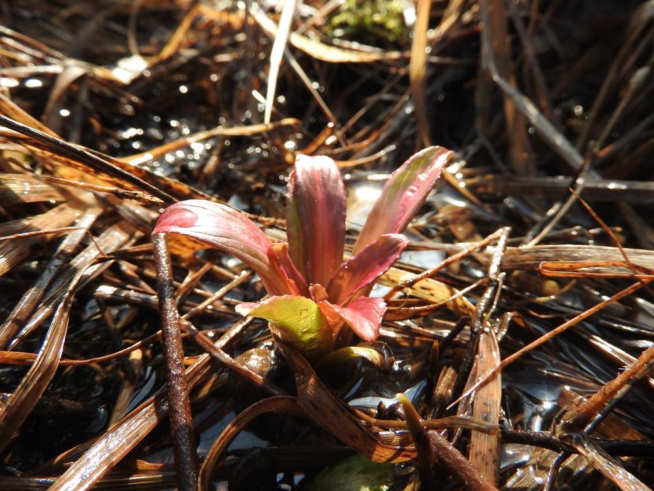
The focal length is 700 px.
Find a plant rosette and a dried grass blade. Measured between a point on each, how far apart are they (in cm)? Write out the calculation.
Plant rosette: at (318, 251), depth ≈ 12.3 cm
Dried grass blade: at (553, 334), depth ≈ 12.0 cm
Gap in the image plane ≈ 4.2 cm
Depth gap = 12.3 - 12.0 = 0.3 cm
Distance = sqrt(gap in the image plane^2 + depth gap^2) = sqrt(4.2^2 + 0.3^2) = 4.2 cm
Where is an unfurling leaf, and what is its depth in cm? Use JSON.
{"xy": [225, 236], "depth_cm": 10.9}
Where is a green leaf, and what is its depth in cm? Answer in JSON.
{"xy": [403, 195], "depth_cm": 12.4}
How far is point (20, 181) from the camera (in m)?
0.139
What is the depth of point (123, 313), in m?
0.137
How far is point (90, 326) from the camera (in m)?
0.134
